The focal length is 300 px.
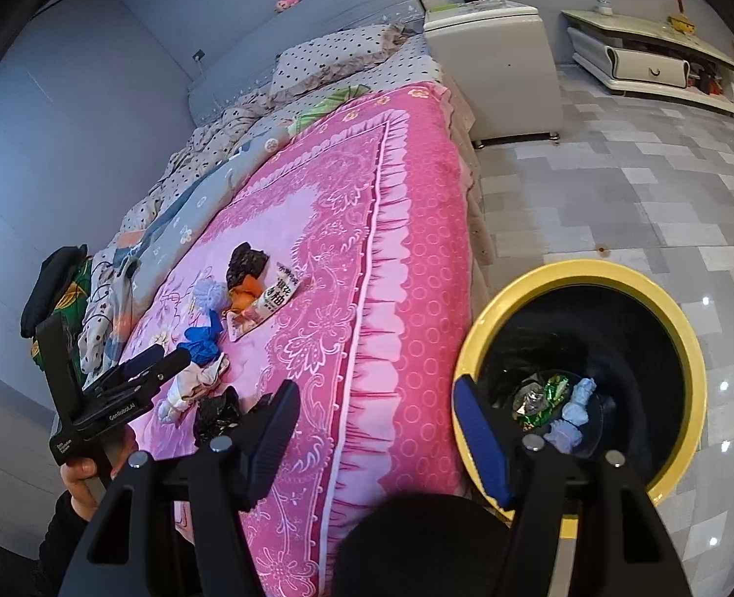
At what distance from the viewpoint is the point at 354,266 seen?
13.58 inches

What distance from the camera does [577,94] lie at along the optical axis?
3.569 feet

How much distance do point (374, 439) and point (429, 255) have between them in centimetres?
20.0

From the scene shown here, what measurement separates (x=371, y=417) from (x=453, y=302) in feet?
0.473

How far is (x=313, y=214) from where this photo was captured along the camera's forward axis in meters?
0.453

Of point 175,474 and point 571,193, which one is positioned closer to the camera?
point 175,474

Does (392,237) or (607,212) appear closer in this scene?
(392,237)

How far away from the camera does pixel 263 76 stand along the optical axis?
1592mm

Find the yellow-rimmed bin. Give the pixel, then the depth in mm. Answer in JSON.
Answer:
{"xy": [474, 341], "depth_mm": 273}

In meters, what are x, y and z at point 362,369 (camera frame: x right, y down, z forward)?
(-0.004, 0.063, 0.263)

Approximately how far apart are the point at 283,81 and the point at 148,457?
6.131ft

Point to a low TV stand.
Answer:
(646, 62)

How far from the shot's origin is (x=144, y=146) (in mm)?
1600

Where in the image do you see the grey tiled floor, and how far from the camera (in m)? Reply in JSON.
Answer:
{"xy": [621, 194], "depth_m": 0.723}

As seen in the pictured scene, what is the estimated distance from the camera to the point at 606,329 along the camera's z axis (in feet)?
0.919

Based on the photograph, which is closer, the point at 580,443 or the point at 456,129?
the point at 580,443

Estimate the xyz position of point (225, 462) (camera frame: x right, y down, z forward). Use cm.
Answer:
(-3.9, 4.5, 6.8)

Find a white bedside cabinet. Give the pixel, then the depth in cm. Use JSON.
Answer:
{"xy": [494, 71], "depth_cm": 81.2}

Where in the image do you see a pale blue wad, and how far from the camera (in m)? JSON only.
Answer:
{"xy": [572, 410], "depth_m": 0.366}

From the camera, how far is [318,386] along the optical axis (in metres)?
0.268

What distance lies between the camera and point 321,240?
400 millimetres

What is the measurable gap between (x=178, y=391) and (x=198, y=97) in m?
2.653
